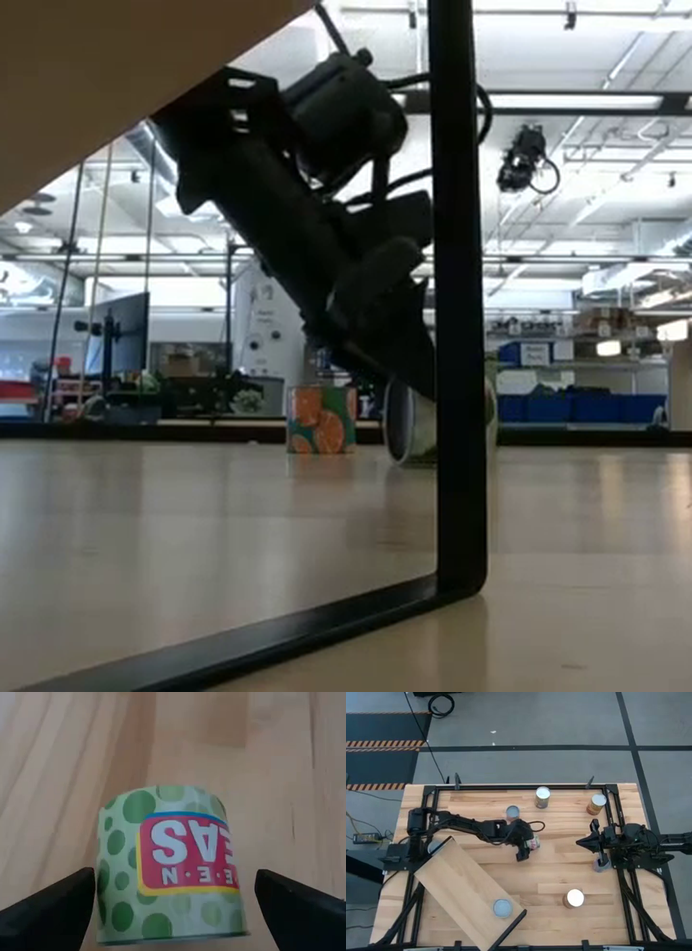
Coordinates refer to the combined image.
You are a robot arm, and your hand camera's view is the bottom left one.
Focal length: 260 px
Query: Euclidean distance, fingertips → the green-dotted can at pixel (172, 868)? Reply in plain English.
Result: From the fingertips, the distance to the green-dotted can at pixel (172, 868) comes to 1.0 inches.
